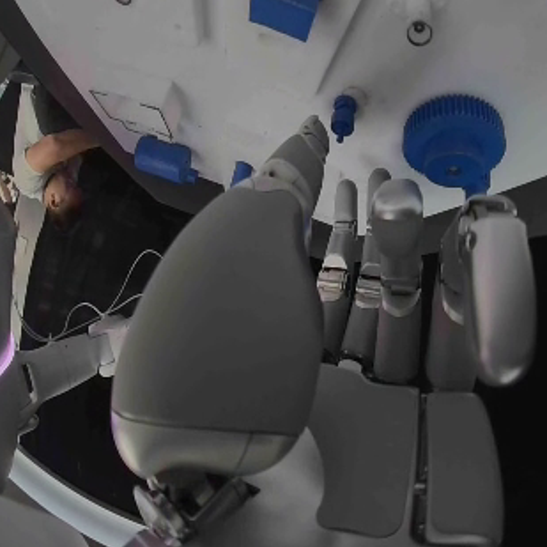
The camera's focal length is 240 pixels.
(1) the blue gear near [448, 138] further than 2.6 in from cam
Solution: yes
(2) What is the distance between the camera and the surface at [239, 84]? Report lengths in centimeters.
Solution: Depth: 13 cm.
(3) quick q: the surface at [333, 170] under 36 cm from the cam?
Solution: yes
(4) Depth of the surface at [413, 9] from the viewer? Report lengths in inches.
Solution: The depth is 2 in.
